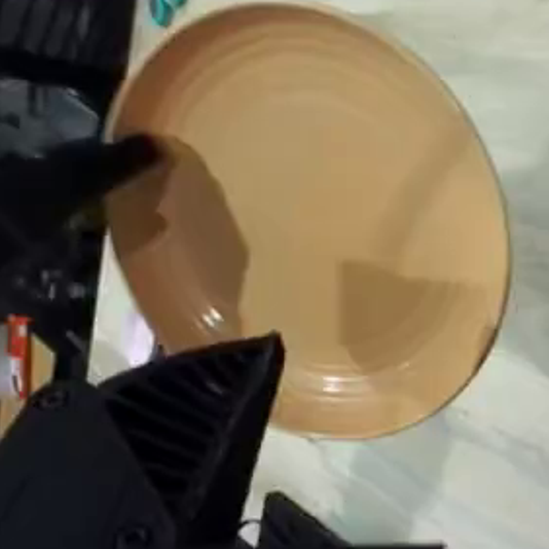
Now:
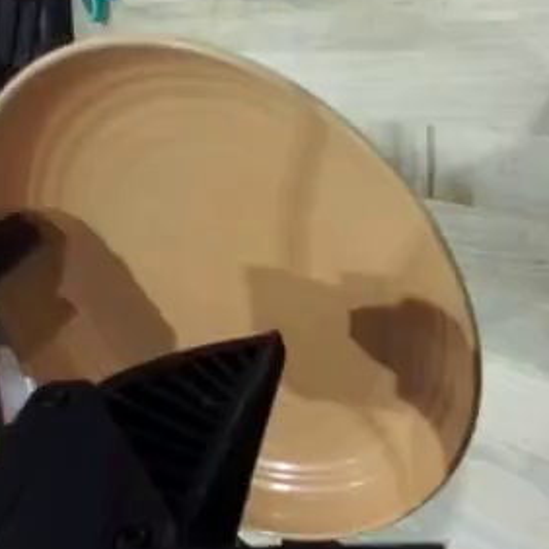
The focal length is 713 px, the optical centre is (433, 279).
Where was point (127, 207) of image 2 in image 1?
[236, 139]
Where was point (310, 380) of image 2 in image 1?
[359, 302]
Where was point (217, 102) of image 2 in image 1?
[333, 59]
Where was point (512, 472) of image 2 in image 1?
[495, 454]
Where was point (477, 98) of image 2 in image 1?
[507, 121]
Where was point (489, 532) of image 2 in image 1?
[466, 511]
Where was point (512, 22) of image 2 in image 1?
[546, 61]
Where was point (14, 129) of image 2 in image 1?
[168, 60]
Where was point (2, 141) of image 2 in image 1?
[156, 68]
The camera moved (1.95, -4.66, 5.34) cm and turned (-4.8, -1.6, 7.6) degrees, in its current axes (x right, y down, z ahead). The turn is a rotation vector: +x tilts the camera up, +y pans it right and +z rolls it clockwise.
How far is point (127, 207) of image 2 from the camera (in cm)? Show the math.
Same point in image 1: (236, 139)
Lens distortion: small
With the camera's turn undone = (236, 139) rotated by (4.8, 1.6, -7.6) degrees = (233, 104)
Disparity in x = 233 − 127 = 106 px
Pixels from centre = 233 − 433 = -200 px
Depth = (focal length × move right − pixels from centre × move ahead) ÷ disparity = (713 × 1.95 − (-200) × 5.34) ÷ 106 = (1390.35 − (-1068)) ÷ 106 = 2458.35 ÷ 106 = 23.2 cm
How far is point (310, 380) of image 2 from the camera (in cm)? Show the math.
Same point in image 1: (359, 302)
Lens distortion: small
With the camera's turn undone = (359, 302) rotated by (4.8, 1.6, -7.6) degrees = (379, 251)
Disparity in y = 251 − 380 = -129 px
Pixels from centre = 251 − 279 = -28 px
Depth = (focal length × move down − pixels from centre × move ahead) ÷ disparity = (713 × (-4.66) − (-28) × 5.34) ÷ (-129) = (-3322.58 − (-149.52)) ÷ (-129) = -3173.06 ÷ (-129) = 24.6 cm
